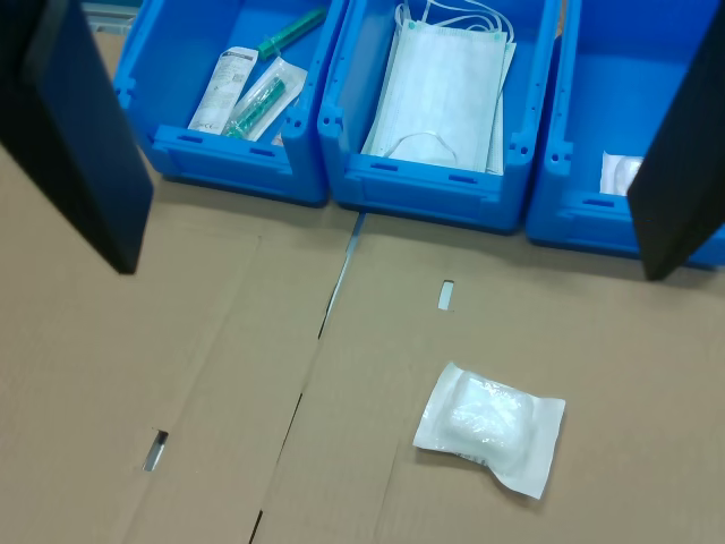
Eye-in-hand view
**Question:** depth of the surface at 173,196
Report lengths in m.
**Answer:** roughly 0.598 m

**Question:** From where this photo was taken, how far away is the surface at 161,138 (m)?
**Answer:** roughly 0.552 m

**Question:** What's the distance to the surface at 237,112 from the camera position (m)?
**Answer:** roughly 0.622 m

